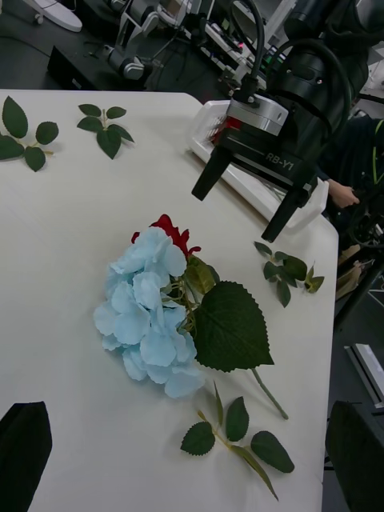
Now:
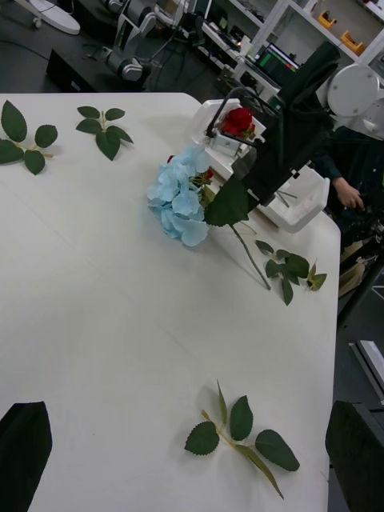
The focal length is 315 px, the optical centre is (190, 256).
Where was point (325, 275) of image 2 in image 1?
[322, 278]
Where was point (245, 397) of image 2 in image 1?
[241, 398]
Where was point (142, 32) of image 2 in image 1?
[144, 31]
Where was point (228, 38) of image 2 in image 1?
[230, 40]
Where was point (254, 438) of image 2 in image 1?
[250, 439]
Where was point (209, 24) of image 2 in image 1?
[211, 25]
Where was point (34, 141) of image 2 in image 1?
[34, 137]
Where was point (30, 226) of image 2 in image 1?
[29, 222]
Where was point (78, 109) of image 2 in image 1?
[79, 106]
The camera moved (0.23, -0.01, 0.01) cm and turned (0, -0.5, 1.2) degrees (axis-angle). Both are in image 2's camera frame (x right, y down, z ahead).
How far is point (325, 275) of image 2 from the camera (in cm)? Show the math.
Match in image 1: (322, 278)
Lens distortion: small
With the camera's turn undone = (322, 278) rotated by (0, 0.5, -1.2) degrees = (326, 275)
Disparity in x = 326 − 325 = 1 px, too small to triangulate
Depth by eye ≈ 69.8 cm
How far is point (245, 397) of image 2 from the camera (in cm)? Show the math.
Match in image 1: (241, 398)
Lens distortion: small
With the camera's turn undone = (241, 398) rotated by (0, 0.5, -1.2) degrees = (247, 397)
Disparity in x = 247 − 245 = 2 px, too small to triangulate
Depth by eye ≈ 38.7 cm
